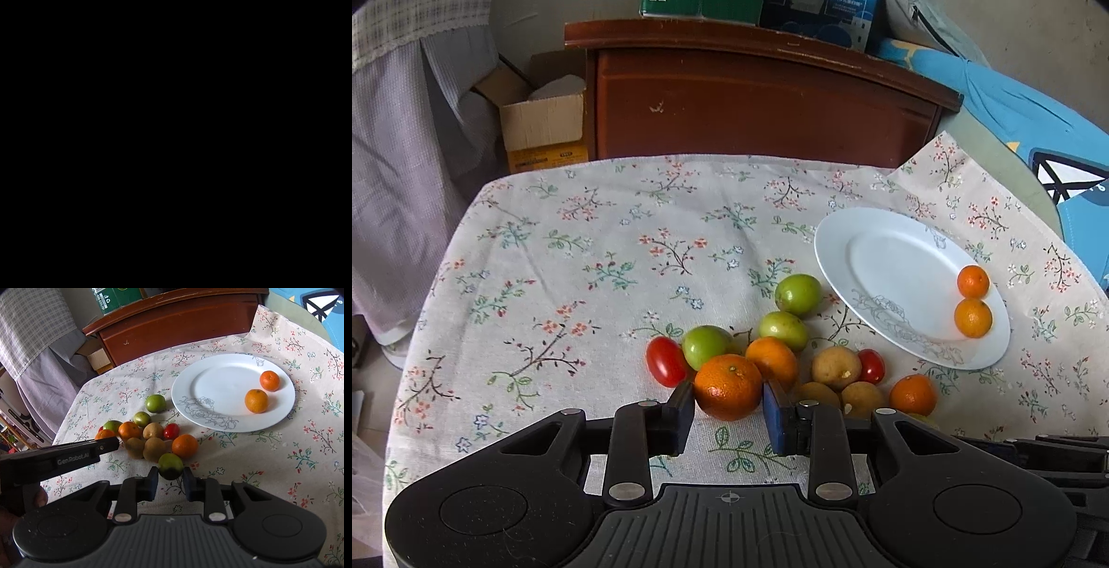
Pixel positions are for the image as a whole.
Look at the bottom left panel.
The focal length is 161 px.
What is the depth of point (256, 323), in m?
0.28
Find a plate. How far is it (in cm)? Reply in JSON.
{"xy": [215, 384], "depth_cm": 25.7}
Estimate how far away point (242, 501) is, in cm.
6.6
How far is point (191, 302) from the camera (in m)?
0.28
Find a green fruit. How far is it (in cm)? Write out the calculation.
Location: (170, 468)
Edges: (162, 477), (177, 456)
Size in the image = sqrt((177 - 162)**2 + (477 - 456)**2) = 26 px
Physical size ~ 2.3 cm
Depth = focal length * physical size / size in the image = 161 * 2.3 / 26 = 14.2 cm
